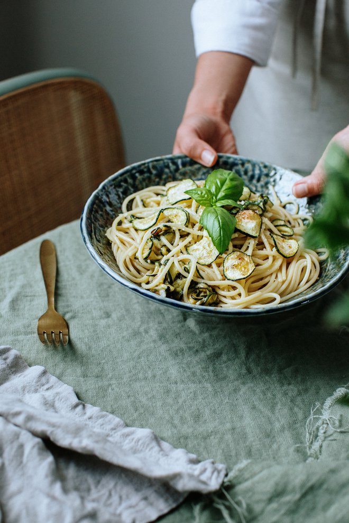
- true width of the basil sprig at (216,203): 60 millimetres
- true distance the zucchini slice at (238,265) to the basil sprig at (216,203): 72 millimetres
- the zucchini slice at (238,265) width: 32 millimetres
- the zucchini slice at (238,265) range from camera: 728 millimetres
